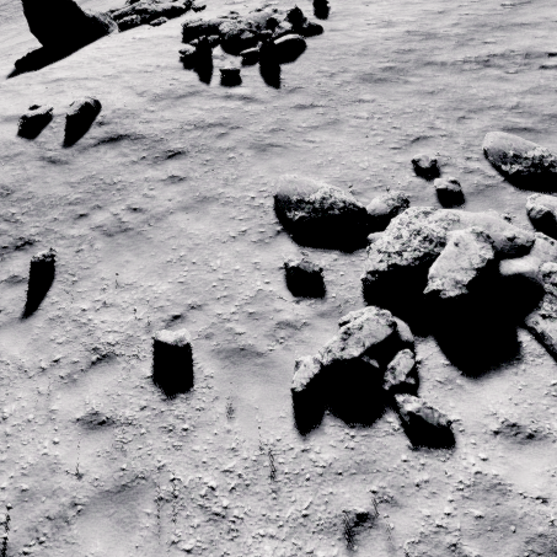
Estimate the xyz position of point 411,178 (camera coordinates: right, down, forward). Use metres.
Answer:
(2.84, -2.14, 8.86)

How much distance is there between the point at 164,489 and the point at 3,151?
11.0 m

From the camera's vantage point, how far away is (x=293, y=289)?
7.06m

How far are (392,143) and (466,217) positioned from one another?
10.2 ft

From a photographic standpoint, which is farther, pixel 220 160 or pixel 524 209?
pixel 220 160

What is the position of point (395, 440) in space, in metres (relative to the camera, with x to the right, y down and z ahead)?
(1.55, 2.19, 5.35)

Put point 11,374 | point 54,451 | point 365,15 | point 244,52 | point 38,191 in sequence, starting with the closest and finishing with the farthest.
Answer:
1. point 54,451
2. point 11,374
3. point 38,191
4. point 244,52
5. point 365,15

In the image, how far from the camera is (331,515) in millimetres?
4832

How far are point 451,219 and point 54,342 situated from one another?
24.7 ft

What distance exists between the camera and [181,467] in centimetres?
527

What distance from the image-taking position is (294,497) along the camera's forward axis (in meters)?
4.98

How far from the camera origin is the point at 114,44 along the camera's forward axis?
16.3 metres

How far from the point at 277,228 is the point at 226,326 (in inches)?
97.7

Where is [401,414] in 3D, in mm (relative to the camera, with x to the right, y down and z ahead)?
(1662, 1877, 5476)

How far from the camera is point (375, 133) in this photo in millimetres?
10041

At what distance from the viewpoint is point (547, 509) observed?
4793 millimetres

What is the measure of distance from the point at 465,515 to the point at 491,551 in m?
0.39

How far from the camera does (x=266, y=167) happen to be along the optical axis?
9458 millimetres

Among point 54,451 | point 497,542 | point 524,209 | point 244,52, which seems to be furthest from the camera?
point 244,52

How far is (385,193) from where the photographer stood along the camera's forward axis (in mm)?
8502

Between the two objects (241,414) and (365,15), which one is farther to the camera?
(365,15)

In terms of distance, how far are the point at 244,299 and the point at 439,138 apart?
20.9ft

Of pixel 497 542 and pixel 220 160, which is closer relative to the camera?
pixel 497 542
